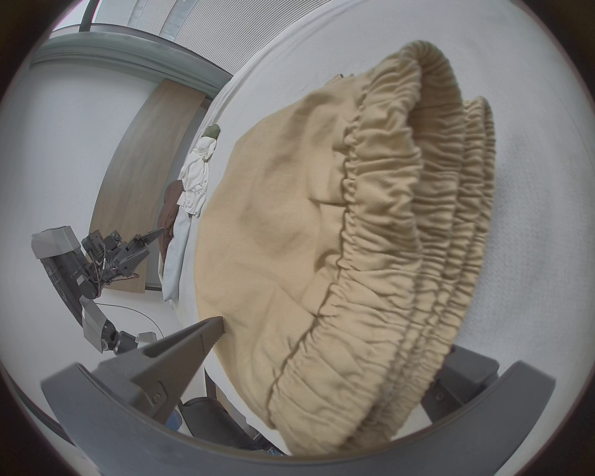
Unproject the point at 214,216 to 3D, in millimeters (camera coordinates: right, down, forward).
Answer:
(-81, -21, 147)

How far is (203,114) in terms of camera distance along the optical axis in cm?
98.7

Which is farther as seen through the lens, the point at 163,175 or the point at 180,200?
the point at 163,175

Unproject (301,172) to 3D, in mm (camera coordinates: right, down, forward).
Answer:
(3, -39, 91)

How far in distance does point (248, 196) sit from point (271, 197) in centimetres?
2.3

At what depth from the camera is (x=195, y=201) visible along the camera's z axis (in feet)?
1.234

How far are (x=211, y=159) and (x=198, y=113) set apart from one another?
3.616 feet

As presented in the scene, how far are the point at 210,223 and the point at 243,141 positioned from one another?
0.093 metres

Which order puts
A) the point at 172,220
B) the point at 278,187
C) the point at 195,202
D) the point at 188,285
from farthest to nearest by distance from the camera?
the point at 172,220 → the point at 195,202 → the point at 188,285 → the point at 278,187

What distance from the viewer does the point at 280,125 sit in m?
0.099

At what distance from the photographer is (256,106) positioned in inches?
10.17

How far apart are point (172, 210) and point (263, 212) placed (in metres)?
0.538

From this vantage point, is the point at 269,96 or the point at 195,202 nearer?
the point at 269,96

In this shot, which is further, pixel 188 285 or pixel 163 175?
pixel 163 175

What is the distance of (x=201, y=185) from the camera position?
0.366 meters

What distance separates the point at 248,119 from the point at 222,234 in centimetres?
27.5

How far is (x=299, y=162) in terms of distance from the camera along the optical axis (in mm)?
93

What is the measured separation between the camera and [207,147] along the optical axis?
0.402 metres

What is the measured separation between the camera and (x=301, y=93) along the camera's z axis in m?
0.163

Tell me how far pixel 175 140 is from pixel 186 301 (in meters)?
1.086

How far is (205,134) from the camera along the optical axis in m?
0.414

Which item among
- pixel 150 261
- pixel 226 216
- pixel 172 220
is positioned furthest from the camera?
pixel 150 261

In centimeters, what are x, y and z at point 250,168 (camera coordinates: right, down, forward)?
(-3.7, -5.6, 11.9)
